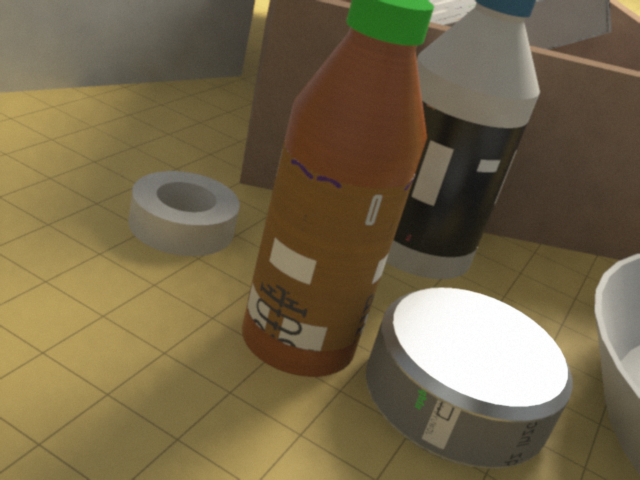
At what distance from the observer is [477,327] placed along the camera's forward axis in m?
0.34

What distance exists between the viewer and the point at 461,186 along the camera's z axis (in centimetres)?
40.3

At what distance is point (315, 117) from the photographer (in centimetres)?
28.5

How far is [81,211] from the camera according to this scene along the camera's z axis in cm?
40.7

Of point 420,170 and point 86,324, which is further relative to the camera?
point 420,170

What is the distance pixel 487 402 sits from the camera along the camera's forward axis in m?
0.29

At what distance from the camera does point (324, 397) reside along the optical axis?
1.075 feet

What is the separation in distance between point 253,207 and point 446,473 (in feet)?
0.68

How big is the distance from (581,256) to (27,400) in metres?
0.36

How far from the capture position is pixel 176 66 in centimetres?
59.1

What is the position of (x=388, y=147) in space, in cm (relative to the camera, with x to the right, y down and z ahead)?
(2.5, -3.4, 28.2)

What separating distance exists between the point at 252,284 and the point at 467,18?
176mm

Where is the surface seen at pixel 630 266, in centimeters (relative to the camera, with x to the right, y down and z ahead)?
(16.6, 1.4, 40.7)

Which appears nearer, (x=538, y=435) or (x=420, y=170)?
(x=538, y=435)

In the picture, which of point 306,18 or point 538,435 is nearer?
point 538,435

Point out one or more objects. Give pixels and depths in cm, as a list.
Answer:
- bottle [466, 136]: 38.9 cm

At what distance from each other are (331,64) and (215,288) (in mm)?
139

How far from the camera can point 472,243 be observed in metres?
0.43
